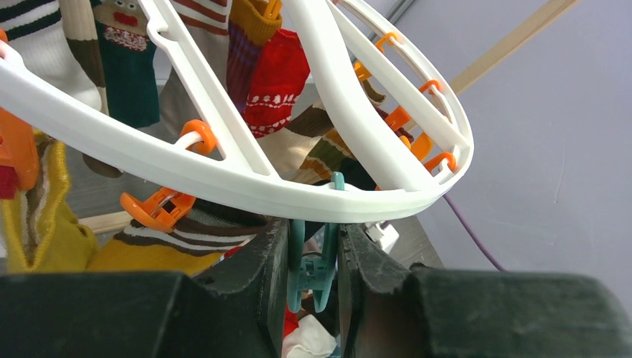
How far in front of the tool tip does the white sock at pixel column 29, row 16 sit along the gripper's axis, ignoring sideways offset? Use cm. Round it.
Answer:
About 16 cm, forward only.
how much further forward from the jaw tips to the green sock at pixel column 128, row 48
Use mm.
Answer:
That'd be 252 mm.
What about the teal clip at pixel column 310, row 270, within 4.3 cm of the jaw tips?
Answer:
Yes.
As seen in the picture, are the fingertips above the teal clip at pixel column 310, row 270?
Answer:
Yes.
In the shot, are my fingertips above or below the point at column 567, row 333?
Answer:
The fingertips appear above the point at column 567, row 333 in the shot.
